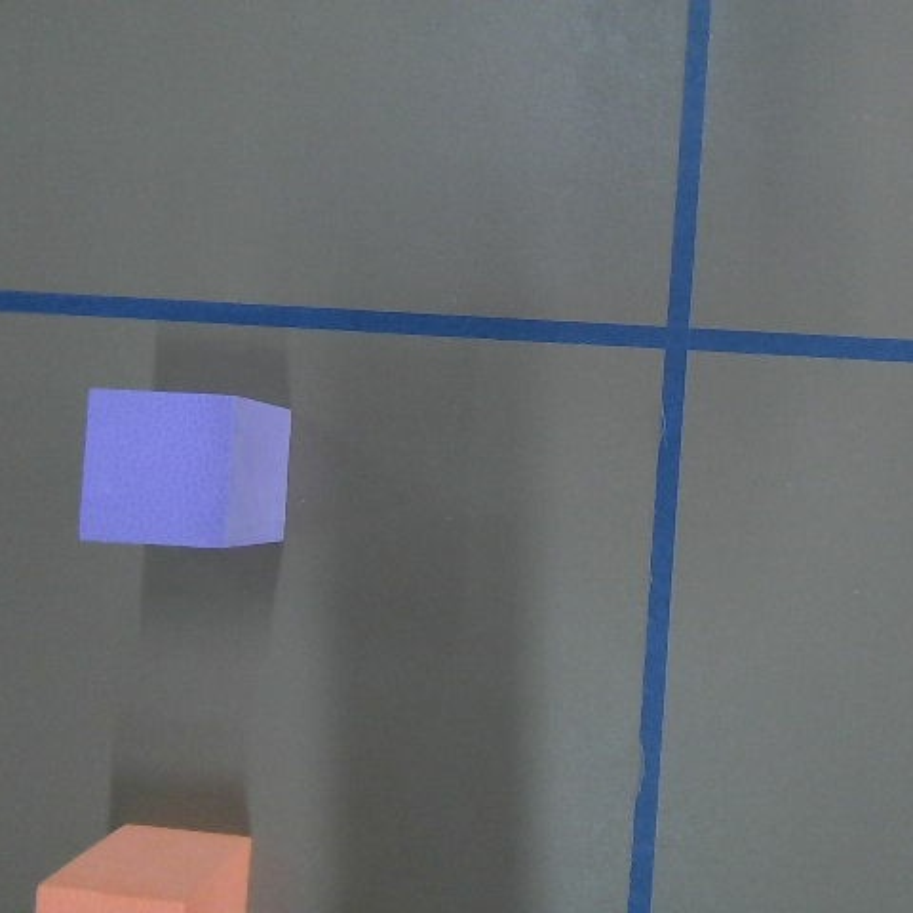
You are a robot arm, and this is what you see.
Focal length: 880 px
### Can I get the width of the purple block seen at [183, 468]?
The purple block seen at [183, 468] is approximately 8.1 centimetres in width.

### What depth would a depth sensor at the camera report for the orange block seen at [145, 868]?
The camera is separated from the orange block seen at [145, 868] by 36.5 centimetres.

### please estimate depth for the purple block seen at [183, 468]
The estimated depth of the purple block seen at [183, 468] from the camera is 34.7 centimetres.

